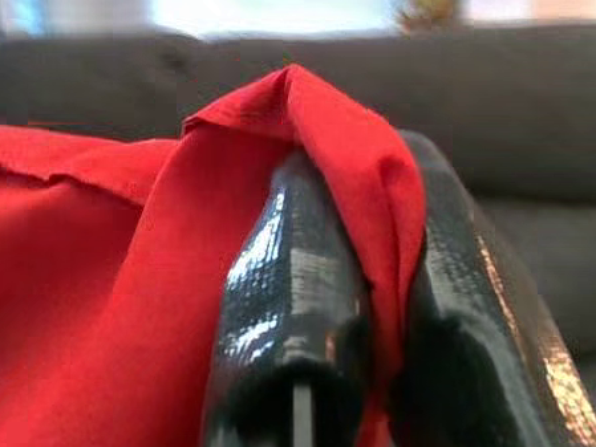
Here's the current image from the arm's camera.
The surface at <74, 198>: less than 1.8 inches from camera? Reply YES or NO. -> NO
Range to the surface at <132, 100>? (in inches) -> 32.5 inches
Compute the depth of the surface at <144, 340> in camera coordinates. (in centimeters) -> 7.7 centimeters
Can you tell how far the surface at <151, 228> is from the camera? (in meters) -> 0.089 meters
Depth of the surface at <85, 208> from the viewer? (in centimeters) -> 10.2 centimeters
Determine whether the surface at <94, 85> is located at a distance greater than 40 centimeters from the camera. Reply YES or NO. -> YES
